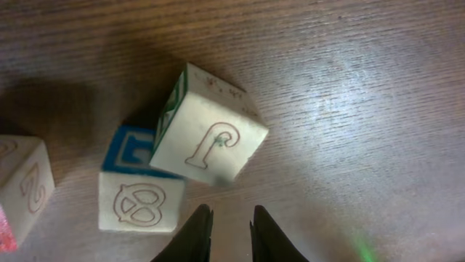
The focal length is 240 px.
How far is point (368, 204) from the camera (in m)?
0.162
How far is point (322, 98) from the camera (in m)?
0.111
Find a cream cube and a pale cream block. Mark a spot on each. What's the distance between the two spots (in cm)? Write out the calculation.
Cream cube: at (212, 130), depth ≈ 7.6 cm
Pale cream block: at (139, 199), depth ≈ 8.5 cm
Offset in the image plane ≈ 3.7 cm
Depth offset = 8.5 − 7.6 = 0.9 cm
Distance = √(offset in the image plane² + depth offset²) = √(3.7² + 0.9²) = 3.8 cm
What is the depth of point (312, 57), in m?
0.100
